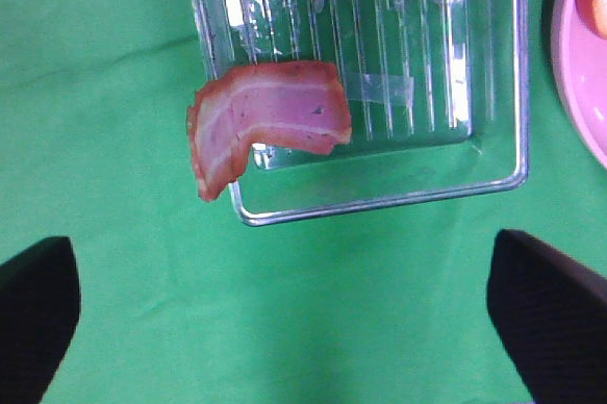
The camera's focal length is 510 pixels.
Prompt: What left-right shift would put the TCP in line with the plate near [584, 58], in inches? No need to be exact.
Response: 6 inches right, approximately.

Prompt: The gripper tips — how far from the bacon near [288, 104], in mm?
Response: That's about 152 millimetres.

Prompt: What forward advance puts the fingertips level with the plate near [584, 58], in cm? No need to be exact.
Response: Still 15 centimetres.

